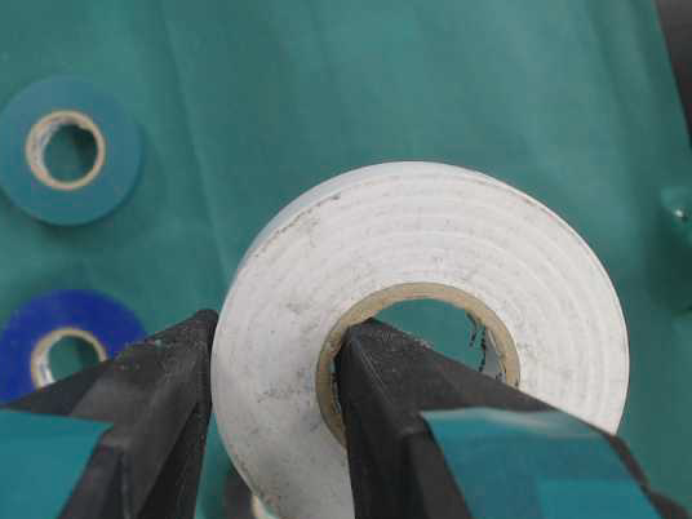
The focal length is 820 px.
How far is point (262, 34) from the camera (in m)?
0.42
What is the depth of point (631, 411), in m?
0.10
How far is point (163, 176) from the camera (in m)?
0.42
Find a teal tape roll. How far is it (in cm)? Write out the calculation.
Pixel: (56, 102)
Edge pixels: (3, 111), (127, 194)
Span in the image = sqrt((127 - 3)^2 + (194 - 111)^2) = 149 px
Real span: about 7.4 cm
Depth = focal length * real span / span in the image = 820 * 7.4 / 149 = 40.7 cm
